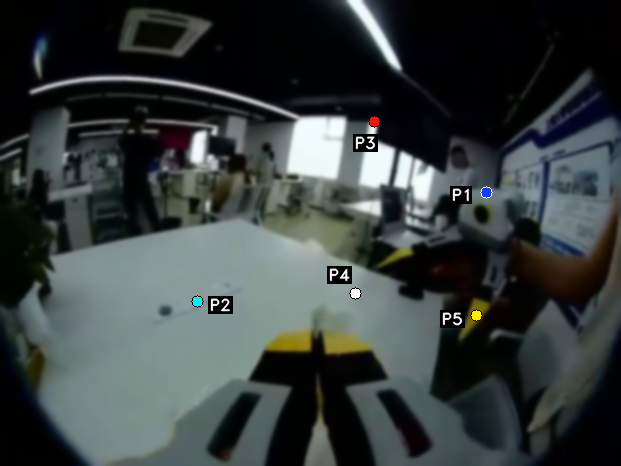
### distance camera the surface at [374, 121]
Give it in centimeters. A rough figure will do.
445

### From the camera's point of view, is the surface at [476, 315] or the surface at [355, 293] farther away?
surface at [355, 293]

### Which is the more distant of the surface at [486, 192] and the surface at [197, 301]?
surface at [197, 301]

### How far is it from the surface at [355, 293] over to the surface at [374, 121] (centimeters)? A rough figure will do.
502

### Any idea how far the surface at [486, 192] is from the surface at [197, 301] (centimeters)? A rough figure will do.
65

